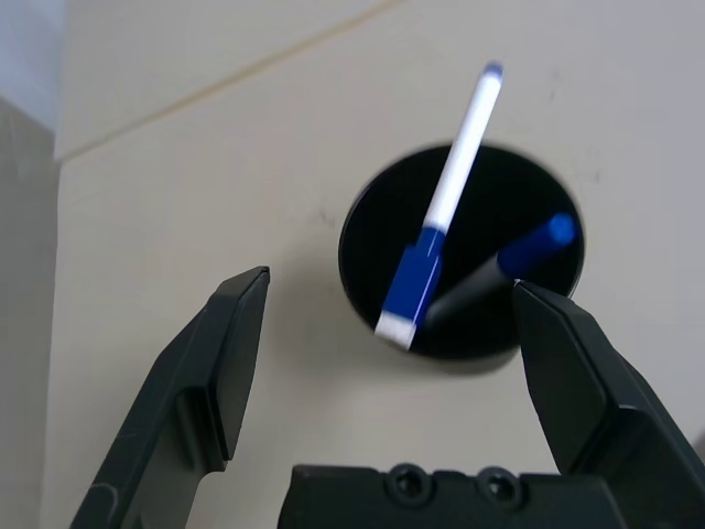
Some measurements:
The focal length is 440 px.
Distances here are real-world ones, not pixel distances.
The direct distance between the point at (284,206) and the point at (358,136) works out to 78 millimeters.
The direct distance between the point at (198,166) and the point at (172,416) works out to 349 millimeters.
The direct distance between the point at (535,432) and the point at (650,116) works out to 191 millimeters.
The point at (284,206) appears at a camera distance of 334 millimeters.
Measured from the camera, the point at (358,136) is 331 millimeters away.
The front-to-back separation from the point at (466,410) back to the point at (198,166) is 155 millimeters.
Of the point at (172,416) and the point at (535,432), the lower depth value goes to the point at (172,416).
